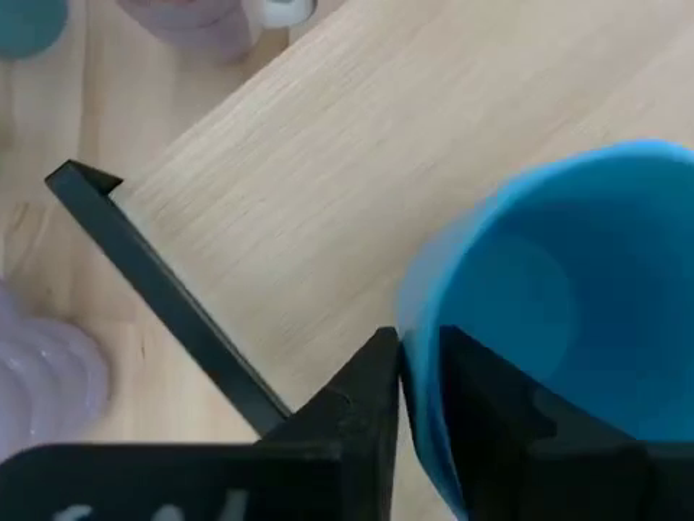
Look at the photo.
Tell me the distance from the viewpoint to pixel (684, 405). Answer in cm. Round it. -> Approximately 12 cm.
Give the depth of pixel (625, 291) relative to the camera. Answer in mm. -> Approximately 144 mm.
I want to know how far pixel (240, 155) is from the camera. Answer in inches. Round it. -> Approximately 7 in.
